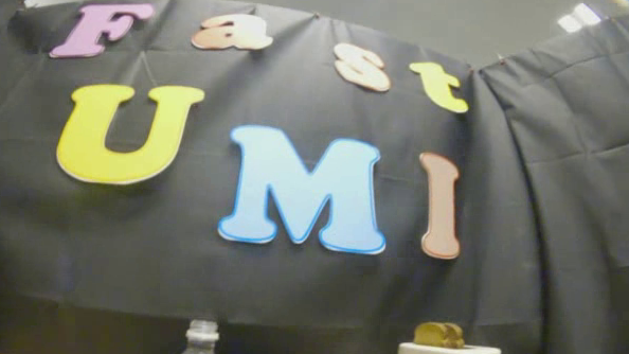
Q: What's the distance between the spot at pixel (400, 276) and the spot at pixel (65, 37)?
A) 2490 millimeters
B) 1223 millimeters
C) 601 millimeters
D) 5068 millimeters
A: B
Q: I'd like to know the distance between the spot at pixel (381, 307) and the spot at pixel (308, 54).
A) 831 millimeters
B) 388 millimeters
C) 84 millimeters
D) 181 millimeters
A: A
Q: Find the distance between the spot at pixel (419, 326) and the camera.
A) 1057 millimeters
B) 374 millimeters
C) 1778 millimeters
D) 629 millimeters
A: D
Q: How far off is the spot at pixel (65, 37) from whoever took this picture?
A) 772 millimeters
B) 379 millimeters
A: A
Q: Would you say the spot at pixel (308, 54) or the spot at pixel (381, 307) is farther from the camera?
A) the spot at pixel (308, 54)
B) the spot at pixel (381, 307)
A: A
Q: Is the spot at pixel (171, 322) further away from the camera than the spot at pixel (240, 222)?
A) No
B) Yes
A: A
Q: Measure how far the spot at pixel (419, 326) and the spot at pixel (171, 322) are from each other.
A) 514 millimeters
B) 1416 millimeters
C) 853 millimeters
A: A
